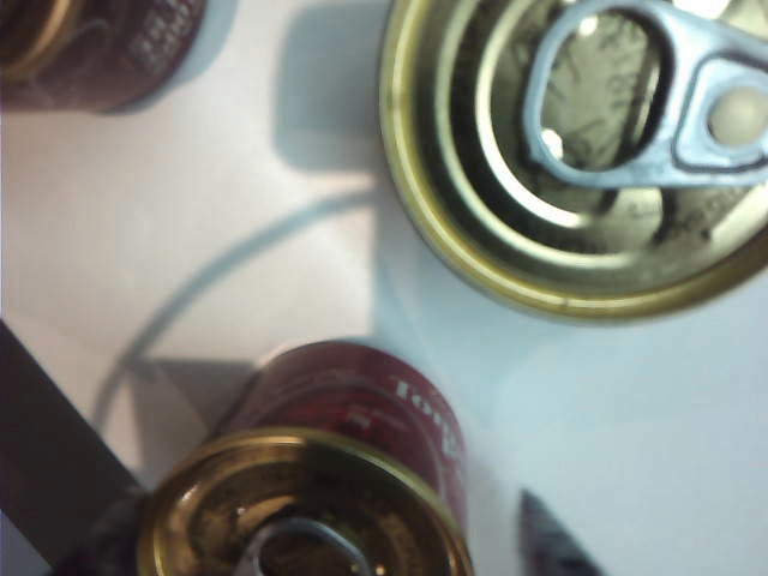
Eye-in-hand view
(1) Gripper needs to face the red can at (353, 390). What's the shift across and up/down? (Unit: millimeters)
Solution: 2 right and 16 up
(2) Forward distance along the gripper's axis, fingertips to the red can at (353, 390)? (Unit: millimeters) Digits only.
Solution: 10
